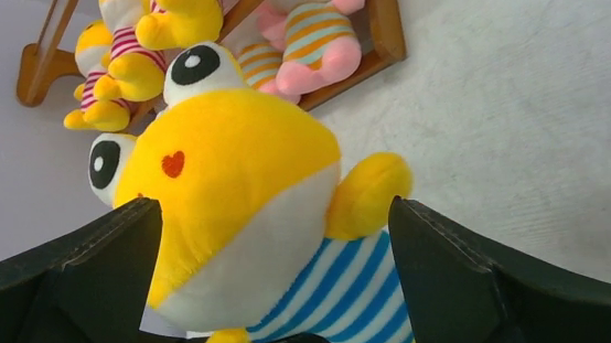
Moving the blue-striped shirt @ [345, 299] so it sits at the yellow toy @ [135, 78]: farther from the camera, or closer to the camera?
farther
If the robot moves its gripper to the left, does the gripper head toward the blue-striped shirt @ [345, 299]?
no
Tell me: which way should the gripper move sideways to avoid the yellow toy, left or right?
right
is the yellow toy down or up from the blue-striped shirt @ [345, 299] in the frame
up
